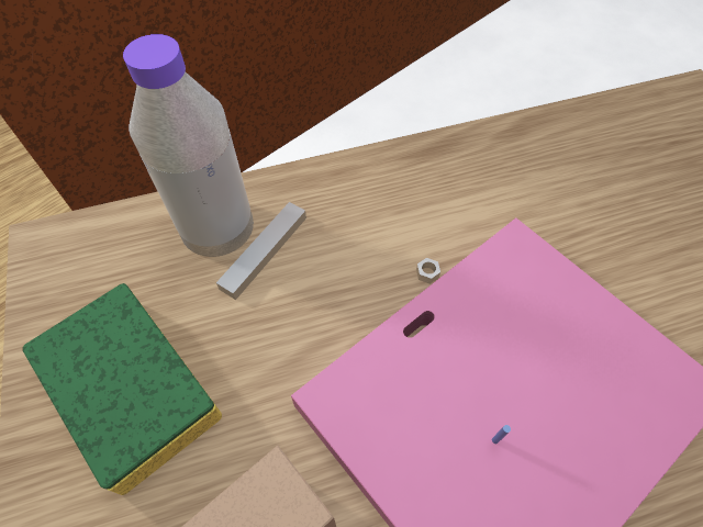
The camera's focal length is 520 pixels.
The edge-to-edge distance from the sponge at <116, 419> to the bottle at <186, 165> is 6 cm.
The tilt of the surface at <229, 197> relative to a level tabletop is 90°.
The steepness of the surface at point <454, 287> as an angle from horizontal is 0°.
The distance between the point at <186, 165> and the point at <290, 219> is 11 cm.
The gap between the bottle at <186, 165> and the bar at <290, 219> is 1 cm.
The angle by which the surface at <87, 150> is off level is 90°.
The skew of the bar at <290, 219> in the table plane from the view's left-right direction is 57°.
